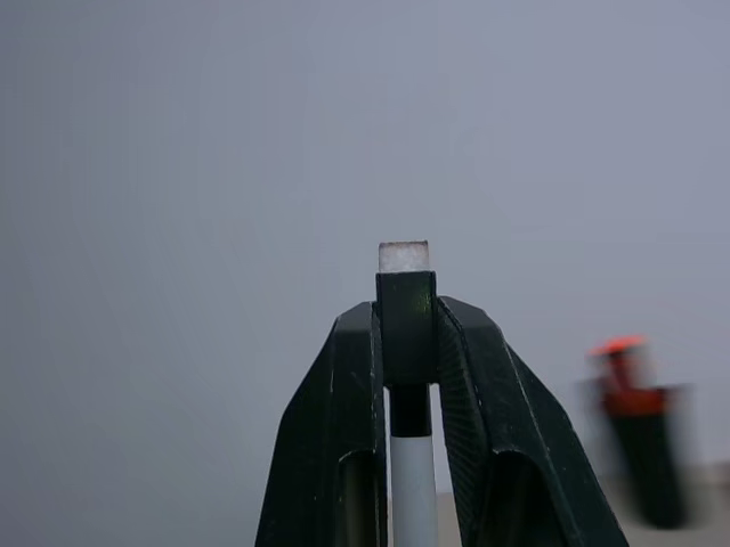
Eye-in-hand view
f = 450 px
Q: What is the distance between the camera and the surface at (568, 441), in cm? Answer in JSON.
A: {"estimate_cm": 6.3}
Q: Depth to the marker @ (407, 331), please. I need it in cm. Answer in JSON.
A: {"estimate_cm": 9.7}
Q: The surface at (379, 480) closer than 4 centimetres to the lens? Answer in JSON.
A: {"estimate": false}
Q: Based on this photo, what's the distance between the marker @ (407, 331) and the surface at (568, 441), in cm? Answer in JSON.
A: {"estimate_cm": 4.1}
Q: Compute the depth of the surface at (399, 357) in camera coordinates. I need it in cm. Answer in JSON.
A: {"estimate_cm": 9.6}
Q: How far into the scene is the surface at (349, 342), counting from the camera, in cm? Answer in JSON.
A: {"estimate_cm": 7.7}
